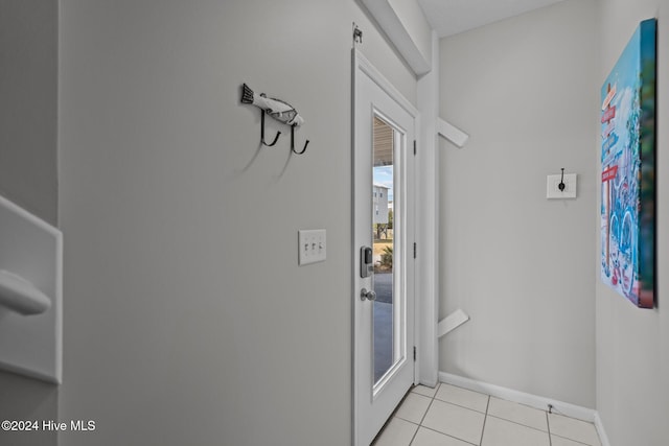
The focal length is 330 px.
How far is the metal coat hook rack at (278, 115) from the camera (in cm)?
97.1
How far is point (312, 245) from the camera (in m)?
1.199
